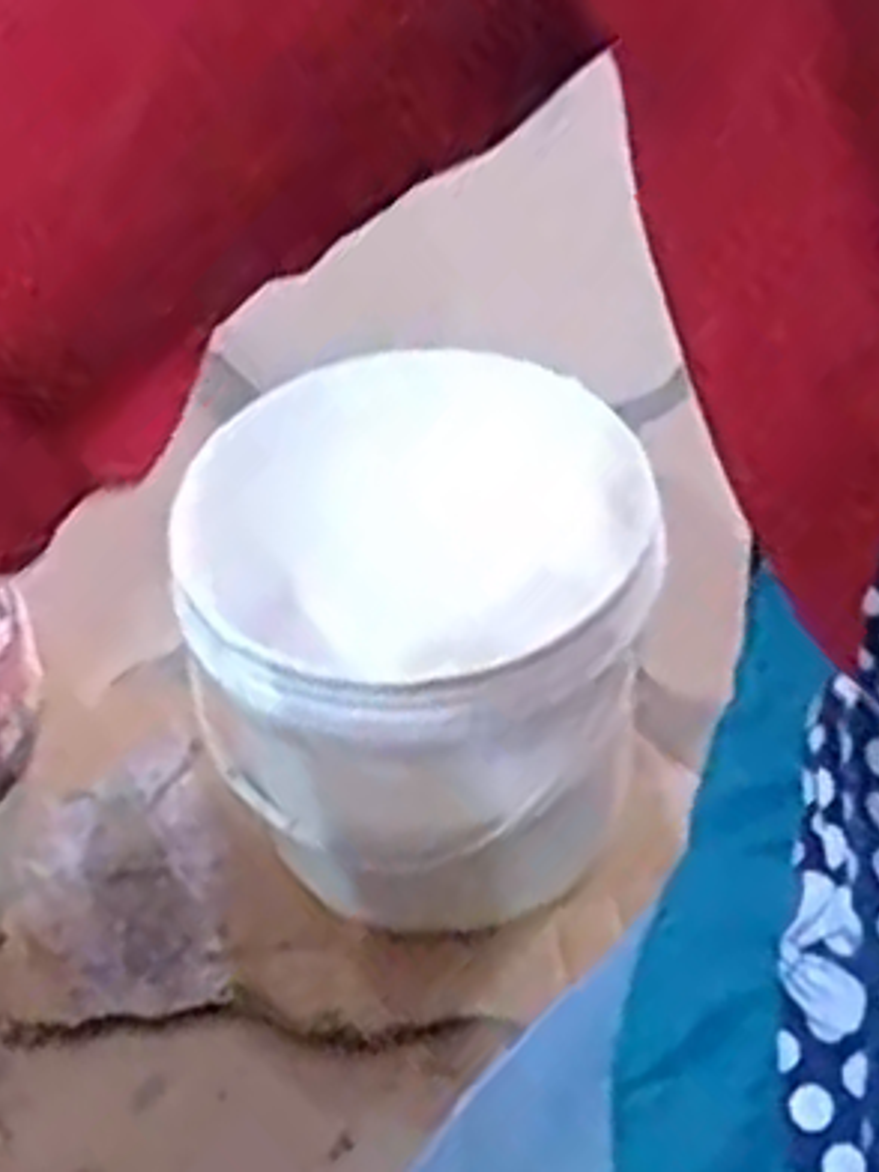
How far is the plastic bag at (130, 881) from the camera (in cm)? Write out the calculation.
Opposite edges: (161, 734), (161, 1019)
Actual size ≈ 14.3 cm
Size in the image = 1019 − 734 = 285 px
Focal length ≈ 1710 px
Distance from the camera = focal length × actual size ÷ size in the image = 1710 × 14.3 ÷ 285 = 85.8 cm
